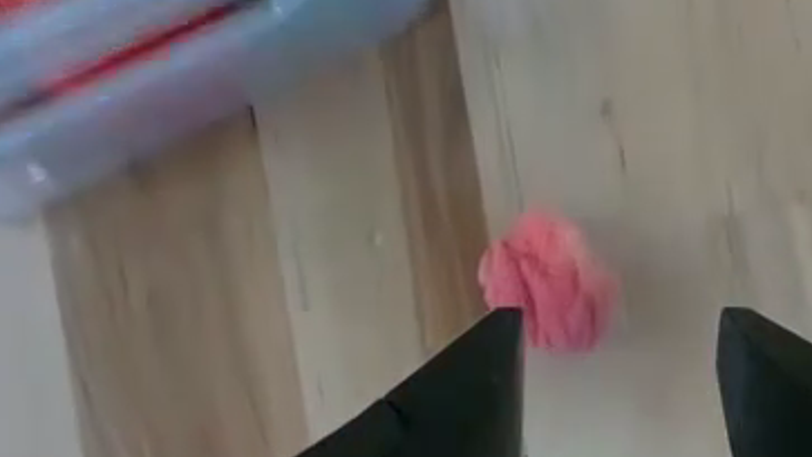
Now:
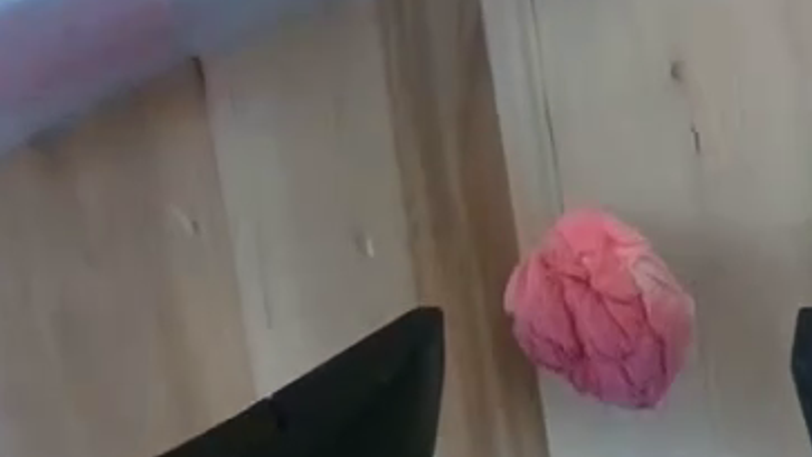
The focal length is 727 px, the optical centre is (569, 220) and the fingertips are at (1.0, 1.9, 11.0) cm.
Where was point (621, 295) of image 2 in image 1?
[561, 267]
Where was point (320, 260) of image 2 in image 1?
[342, 253]
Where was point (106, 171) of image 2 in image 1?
[183, 188]
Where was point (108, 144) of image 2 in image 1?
[184, 167]
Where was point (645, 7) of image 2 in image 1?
[581, 63]
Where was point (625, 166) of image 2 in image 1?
[568, 178]
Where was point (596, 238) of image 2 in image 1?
[543, 227]
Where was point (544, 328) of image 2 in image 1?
[506, 293]
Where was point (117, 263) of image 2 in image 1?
[192, 260]
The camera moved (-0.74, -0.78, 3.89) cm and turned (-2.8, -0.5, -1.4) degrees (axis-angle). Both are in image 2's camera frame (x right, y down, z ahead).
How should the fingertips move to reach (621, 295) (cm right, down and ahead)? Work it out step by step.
In image 1: (561, 267)
Lens distortion: small
Corrected for the turn = (561, 267) rotated by (2.8, 0.5, 1.4) degrees = (567, 231)
Disparity in y = 231 - 295 = -64 px
Pixels from centre = 231 - 220 = 11 px
Depth = (focal length · move down - pixels from centre · move ahead) / disparity = (727 · (-0.78) - 11 · 3.89) / (-64) = (-567.06 - 42.79) / (-64) = -609.85 / (-64) = 9.5 cm
Right of the camera = (x - centre x) · depth / focal length = (621 - 569) · 9.5 / 727 = 0.7 cm
Down from the camera = (y - centre y) · depth / focal length = (295 - 220) · 9.5 / 727 = 1.0 cm
Offset = (right, down, depth) - fingertips = (0.7, 1.0, 9.5) - (1.0, 1.9, 11.0) = (-0.3, -0.9, -1.5) cm
Would closing now pinch that exact spot? maybe
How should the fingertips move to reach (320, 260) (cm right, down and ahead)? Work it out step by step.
In image 1: (342, 253)
Lens distortion: small
Corrected for the turn = (342, 253) rotated by (2.8, 0.5, 1.4) degrees = (349, 212)
Disparity in y = 212 - 260 = -48 px
Pixels from centre = 212 - 220 = -8 px
Depth = (focal length · move down - pixels from centre · move ahead) / disparity = (727 · (-0.78) - (-8) · 3.89) / (-48) = (-567.06 - (-31.12)) / (-48) = -535.94 / (-48) = 11.2 cm
Right of the camera = (x - centre x) · depth / focal length = (320 - 569) · 11.2 / 727 = -3.8 cm
Down from the camera = (y - centre y) · depth / focal length = (260 - 220) · 11.2 / 727 = 0.6 cm
Offset = (right, down, depth) - fingertips = (-3.8, 0.6, 11.2) - (1.0, 1.9, 11.0) = (-4.8, -1.3, 0.2) cm
Would closing now pinch that exact spot? maybe
